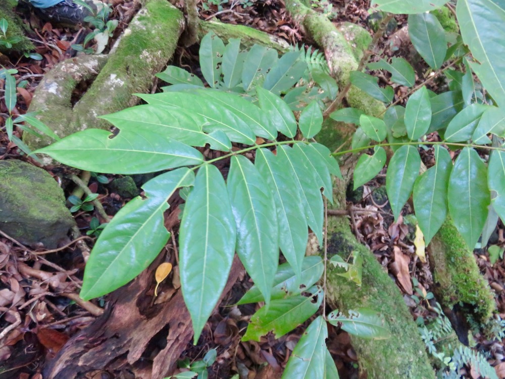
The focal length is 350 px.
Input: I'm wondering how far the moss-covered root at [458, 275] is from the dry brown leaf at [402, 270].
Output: Estimated: 84 millimetres.
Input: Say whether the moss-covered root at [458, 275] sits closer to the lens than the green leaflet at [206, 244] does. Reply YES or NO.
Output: NO
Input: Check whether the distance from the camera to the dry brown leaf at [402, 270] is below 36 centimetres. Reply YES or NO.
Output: NO
